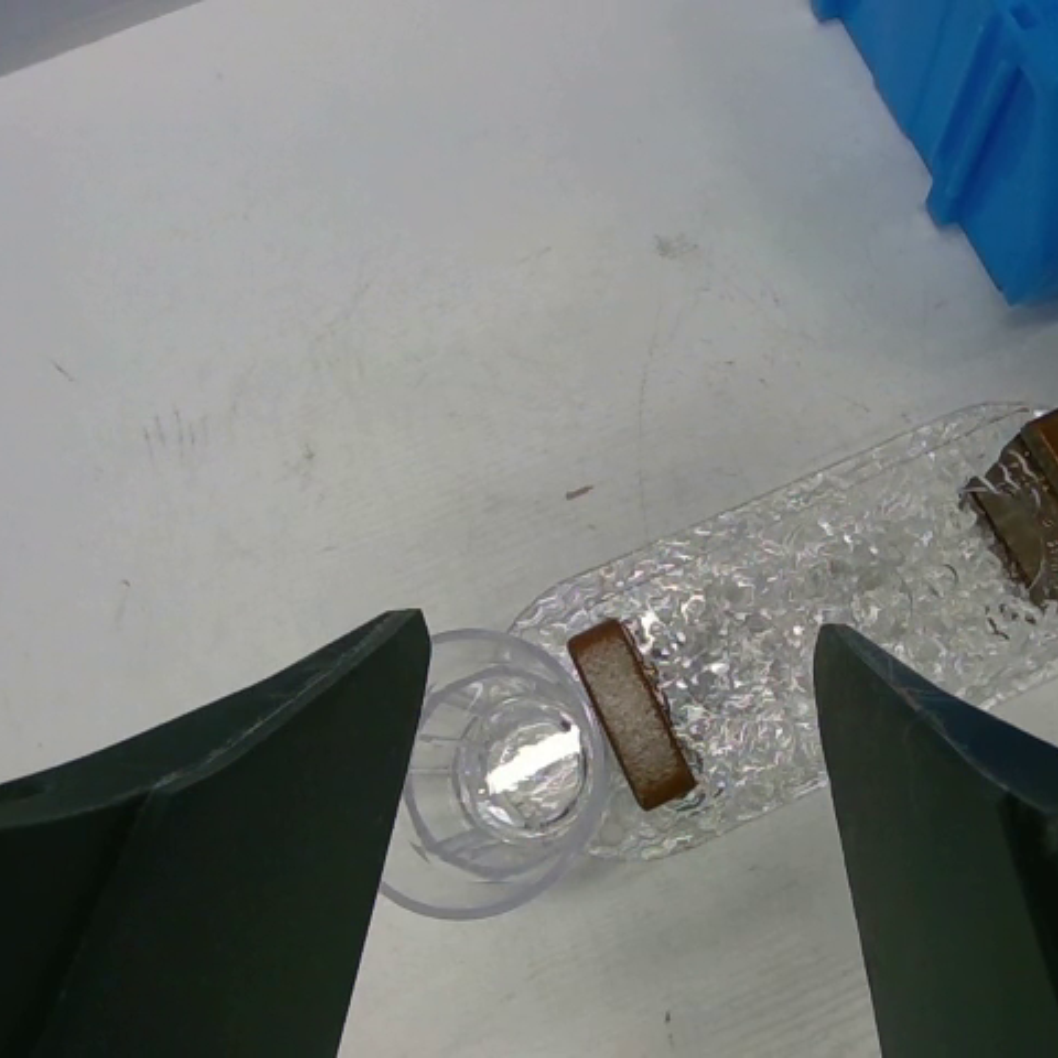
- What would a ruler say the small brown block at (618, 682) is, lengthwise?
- 5.8 centimetres
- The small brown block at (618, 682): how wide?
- 2.0 centimetres
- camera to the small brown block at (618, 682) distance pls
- 27.1 centimetres
